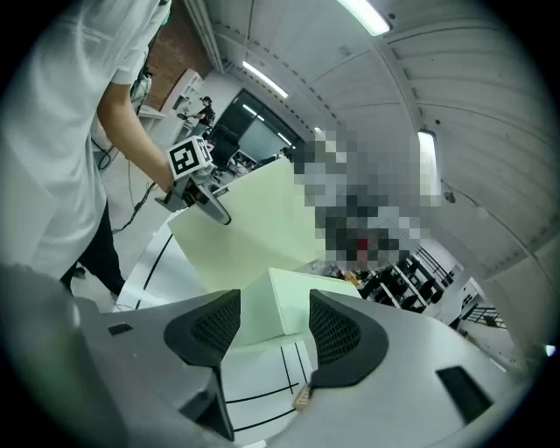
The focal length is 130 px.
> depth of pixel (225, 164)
2.92 m
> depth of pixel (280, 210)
0.28 m
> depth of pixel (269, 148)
4.48 m
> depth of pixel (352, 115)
1.86 m
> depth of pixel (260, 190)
0.28 m
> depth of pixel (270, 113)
3.85 m
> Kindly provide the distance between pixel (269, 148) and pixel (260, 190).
5.04 m
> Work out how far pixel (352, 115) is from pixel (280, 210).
2.95 m
